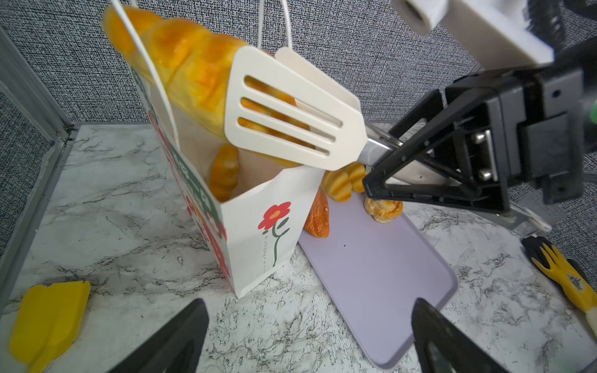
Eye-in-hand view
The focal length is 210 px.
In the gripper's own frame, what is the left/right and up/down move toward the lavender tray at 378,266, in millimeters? Shift 149 mm to the right and 233 mm down.
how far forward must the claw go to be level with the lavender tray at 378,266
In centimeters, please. Around 25.5 cm to go.
